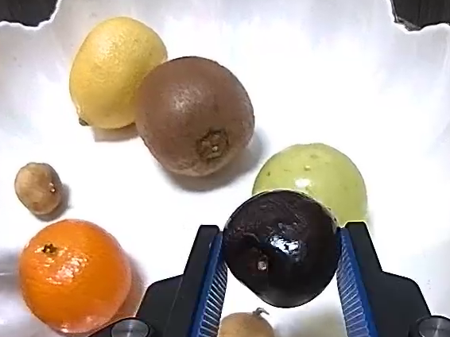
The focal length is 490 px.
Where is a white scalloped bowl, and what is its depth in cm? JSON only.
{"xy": [416, 69], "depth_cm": 22.1}
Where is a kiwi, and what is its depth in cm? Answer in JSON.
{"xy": [196, 117], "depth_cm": 21.2}
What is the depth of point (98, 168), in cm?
25.1
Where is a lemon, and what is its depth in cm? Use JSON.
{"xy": [115, 73], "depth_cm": 24.1}
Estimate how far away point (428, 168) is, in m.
0.20
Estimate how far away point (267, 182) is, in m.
0.19
